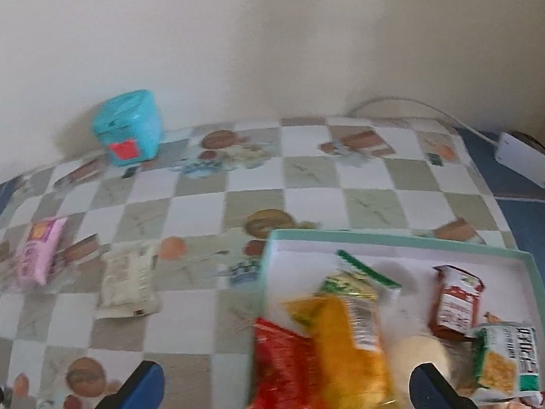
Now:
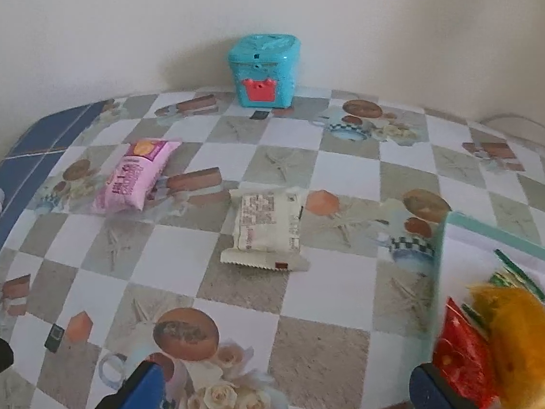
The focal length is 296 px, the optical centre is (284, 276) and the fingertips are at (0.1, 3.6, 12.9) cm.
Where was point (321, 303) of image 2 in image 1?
[172, 337]
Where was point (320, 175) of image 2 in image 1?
[172, 222]
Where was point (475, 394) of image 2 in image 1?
[292, 402]
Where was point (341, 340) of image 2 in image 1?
[189, 365]
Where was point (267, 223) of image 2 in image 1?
[123, 280]
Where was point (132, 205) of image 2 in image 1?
[37, 283]
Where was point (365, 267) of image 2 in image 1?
[206, 299]
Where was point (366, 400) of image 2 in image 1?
out of view
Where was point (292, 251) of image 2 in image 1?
[143, 299]
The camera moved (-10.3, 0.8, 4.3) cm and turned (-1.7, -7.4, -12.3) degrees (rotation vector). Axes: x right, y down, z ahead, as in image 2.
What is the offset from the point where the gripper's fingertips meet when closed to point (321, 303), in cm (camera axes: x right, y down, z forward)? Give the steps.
Same point in image 1: (172, 337)
Lens distortion: too large to triangulate
Estimated depth ≈ 21.5 cm
Right of the camera = (x - centre x) × depth / focal length = (321 - 284) × 21.5 / 296 = 2.7 cm
Down from the camera = (y - centre y) × depth / focal length = (303 - 276) × 21.5 / 296 = 2.0 cm
Offset = (right, down, depth) - fingertips = (2.7, 2.0, 21.5) - (0.1, 3.6, 12.9) = (2.6, -1.6, 8.6) cm
Would the fingertips close on that exact spot? no
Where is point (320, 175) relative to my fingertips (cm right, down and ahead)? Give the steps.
Same point in image 1: (172, 222)
Lens distortion: too large to triangulate
Estimated depth ≈ 27.6 cm
Right of the camera ≈ 3.6 cm
Down from the camera ≈ -9.9 cm
Offset = (right, down, depth) - fingertips = (3.6, -9.9, 27.6) - (0.1, 3.6, 12.9) = (3.5, -13.5, 14.7) cm
Would the fingertips close on that exact spot? no
